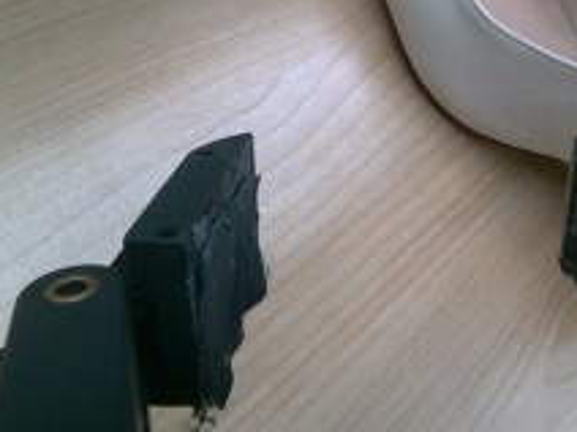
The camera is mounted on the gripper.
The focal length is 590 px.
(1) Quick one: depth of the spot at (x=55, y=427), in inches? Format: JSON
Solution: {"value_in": 2.2}
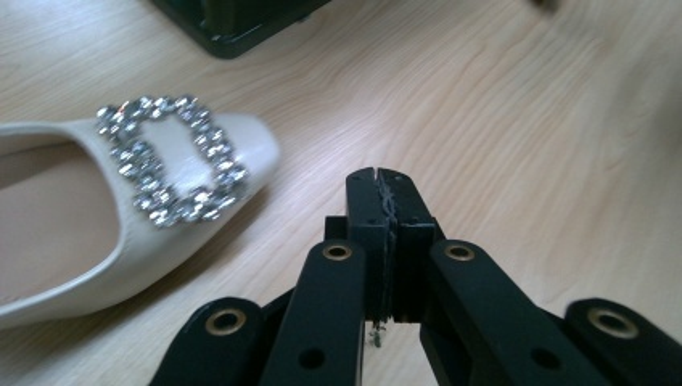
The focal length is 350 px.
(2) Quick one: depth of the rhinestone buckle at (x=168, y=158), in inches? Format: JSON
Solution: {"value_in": 5.0}
